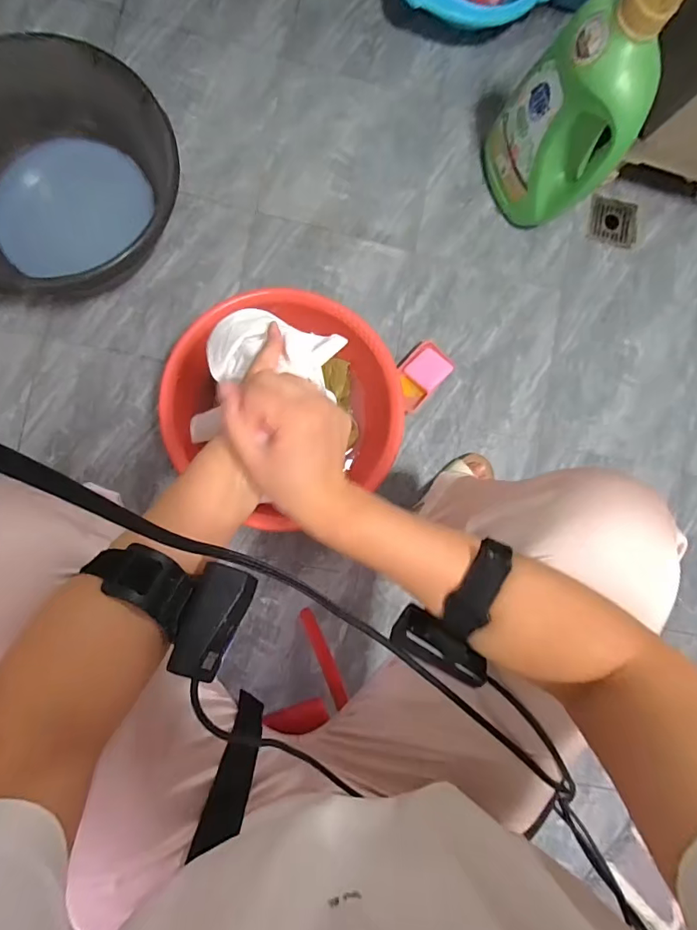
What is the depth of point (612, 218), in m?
0.924
